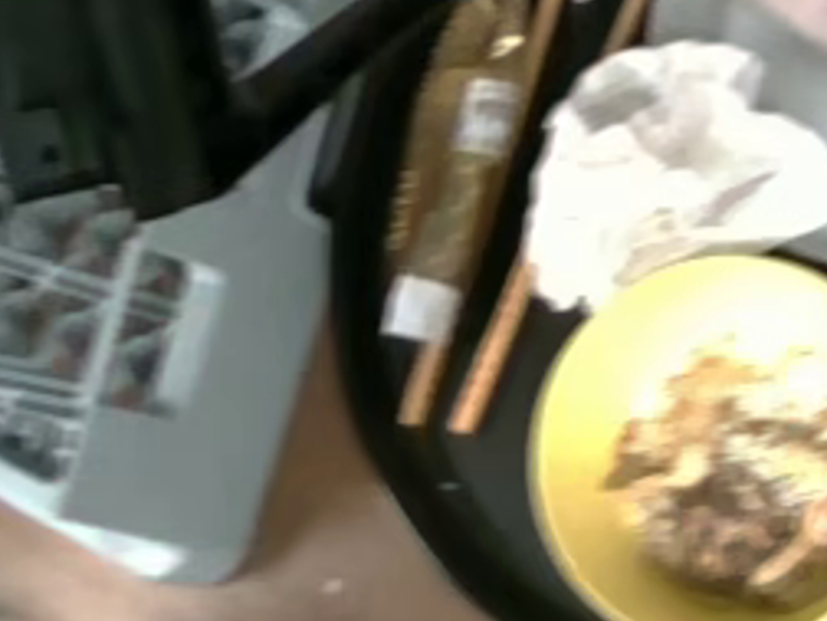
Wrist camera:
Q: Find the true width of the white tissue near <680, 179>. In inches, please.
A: The white tissue near <680, 179> is roughly 3.6 in across.
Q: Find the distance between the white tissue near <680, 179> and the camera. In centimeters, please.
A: The range from the camera to the white tissue near <680, 179> is 33.8 cm.
